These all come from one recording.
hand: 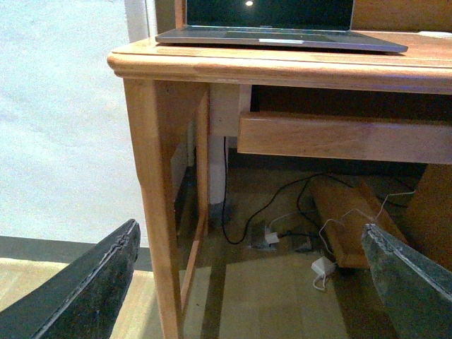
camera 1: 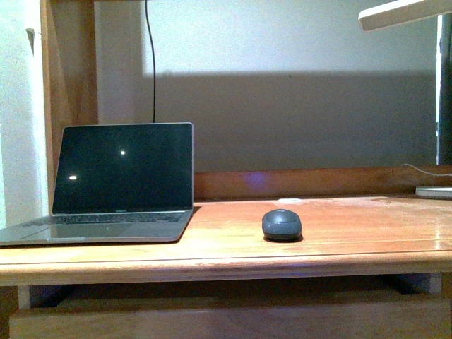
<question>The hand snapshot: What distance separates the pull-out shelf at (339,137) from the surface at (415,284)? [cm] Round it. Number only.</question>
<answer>26</answer>
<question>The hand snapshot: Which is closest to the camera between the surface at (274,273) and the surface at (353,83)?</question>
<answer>surface at (353,83)</answer>
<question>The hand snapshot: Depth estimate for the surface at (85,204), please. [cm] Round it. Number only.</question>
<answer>77</answer>
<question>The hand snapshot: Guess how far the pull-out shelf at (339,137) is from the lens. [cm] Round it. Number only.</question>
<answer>32</answer>
